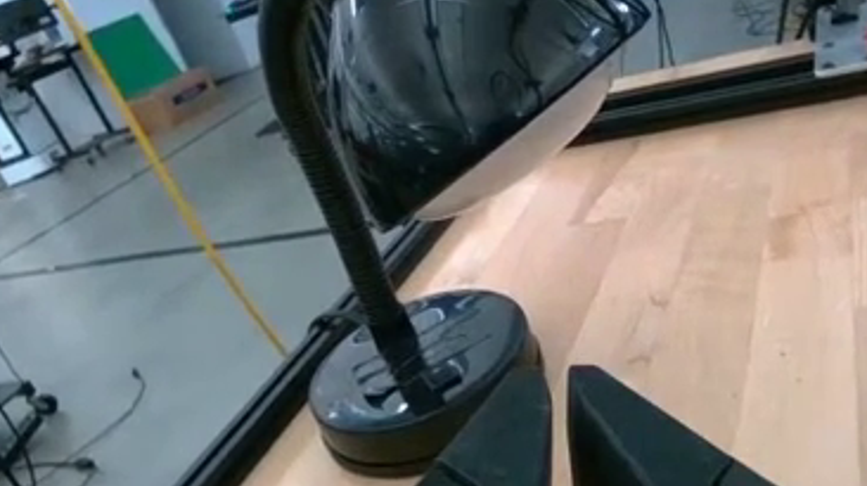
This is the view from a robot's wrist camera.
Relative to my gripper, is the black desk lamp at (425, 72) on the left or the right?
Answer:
It's left for the black desk lamp at (425, 72).
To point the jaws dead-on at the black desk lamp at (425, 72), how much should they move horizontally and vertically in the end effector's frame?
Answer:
It's 29 millimetres left and 25 millimetres up in the gripper's frame.
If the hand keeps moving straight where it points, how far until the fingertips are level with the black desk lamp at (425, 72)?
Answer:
Approx. 171 millimetres.
